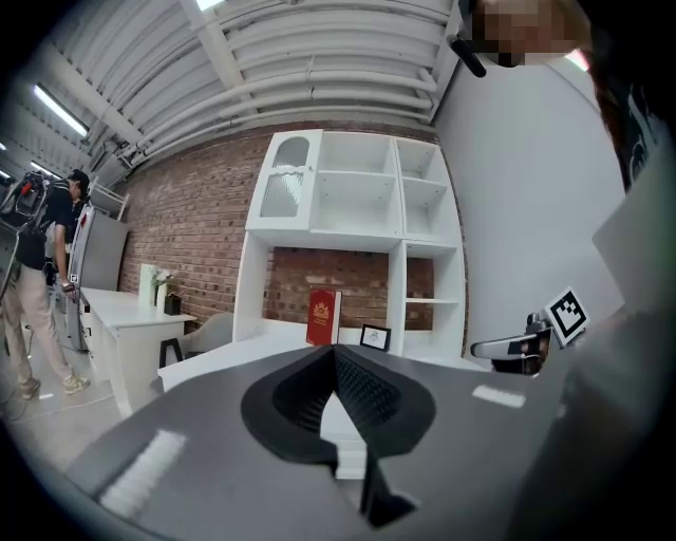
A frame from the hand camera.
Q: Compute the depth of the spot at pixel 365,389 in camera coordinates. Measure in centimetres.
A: 7.2
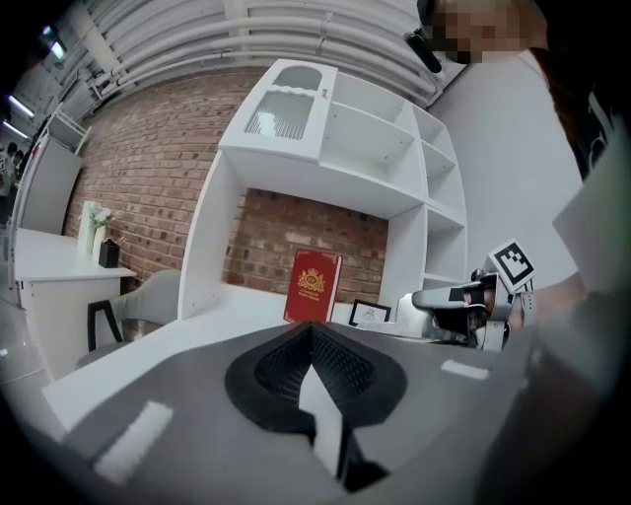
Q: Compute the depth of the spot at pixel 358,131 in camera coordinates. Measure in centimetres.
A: 54.4
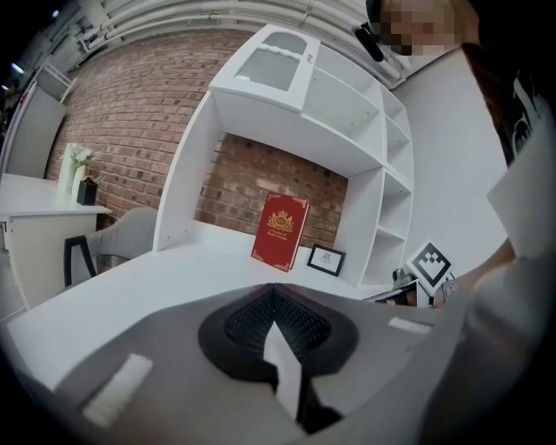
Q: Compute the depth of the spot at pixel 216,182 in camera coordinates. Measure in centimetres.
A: 59.5
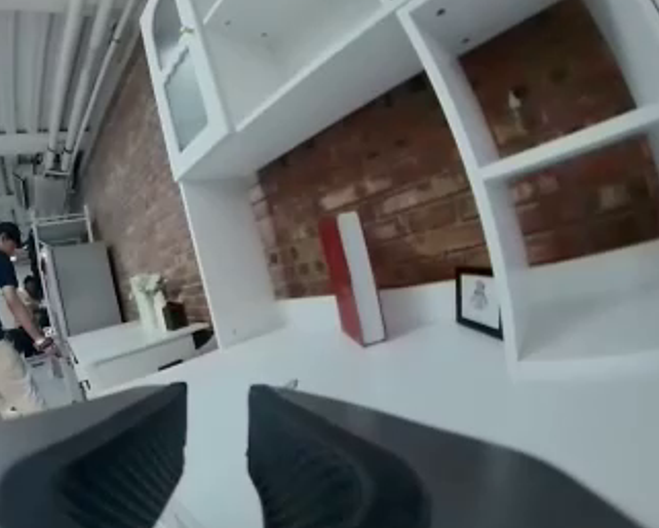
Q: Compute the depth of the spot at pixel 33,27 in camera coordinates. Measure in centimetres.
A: 108.0
